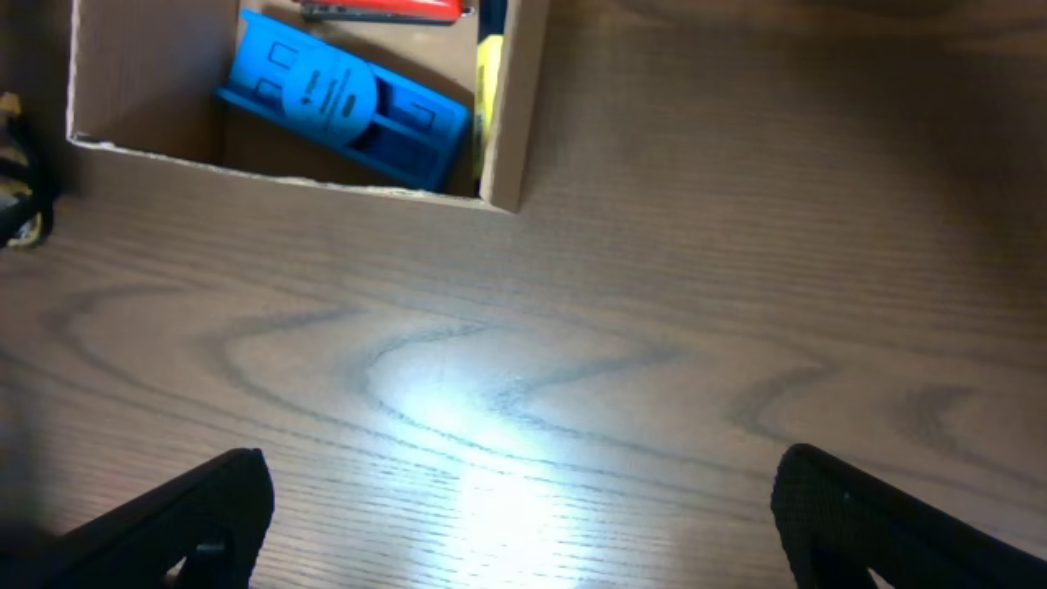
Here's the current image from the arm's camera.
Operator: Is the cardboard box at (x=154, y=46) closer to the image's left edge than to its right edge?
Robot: yes
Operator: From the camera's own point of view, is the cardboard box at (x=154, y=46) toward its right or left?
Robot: left
